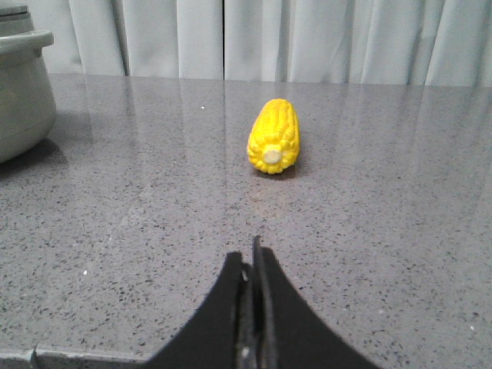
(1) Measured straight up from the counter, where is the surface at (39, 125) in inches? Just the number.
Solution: 1.4
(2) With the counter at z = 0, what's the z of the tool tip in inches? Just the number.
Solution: 3.2
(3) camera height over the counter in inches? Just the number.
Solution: 6.4
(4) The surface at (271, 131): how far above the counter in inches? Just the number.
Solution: 1.7
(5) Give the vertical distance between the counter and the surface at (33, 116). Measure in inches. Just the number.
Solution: 1.9
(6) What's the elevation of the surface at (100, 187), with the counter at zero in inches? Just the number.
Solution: 0.0
